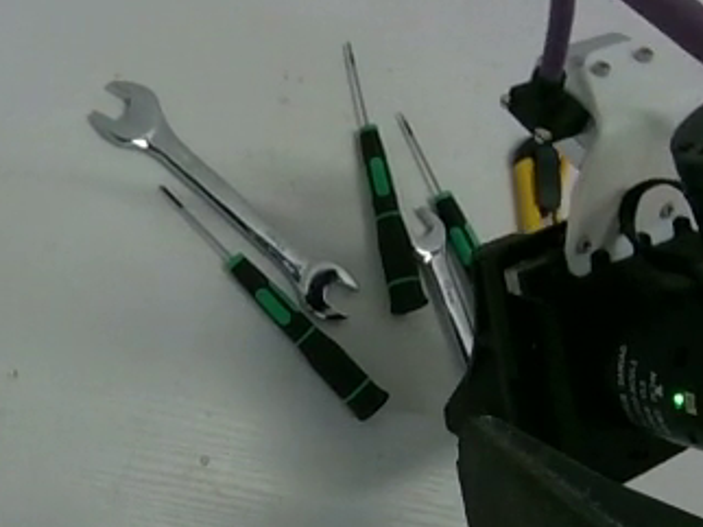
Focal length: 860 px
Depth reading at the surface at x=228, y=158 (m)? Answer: around 0.417 meters
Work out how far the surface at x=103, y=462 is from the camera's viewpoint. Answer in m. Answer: around 0.351 meters
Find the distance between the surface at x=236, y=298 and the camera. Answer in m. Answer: around 0.397 meters
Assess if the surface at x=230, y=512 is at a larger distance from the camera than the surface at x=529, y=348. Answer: yes
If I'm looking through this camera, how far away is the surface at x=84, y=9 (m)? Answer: around 0.410 meters
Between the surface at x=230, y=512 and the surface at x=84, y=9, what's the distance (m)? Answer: around 0.248 meters
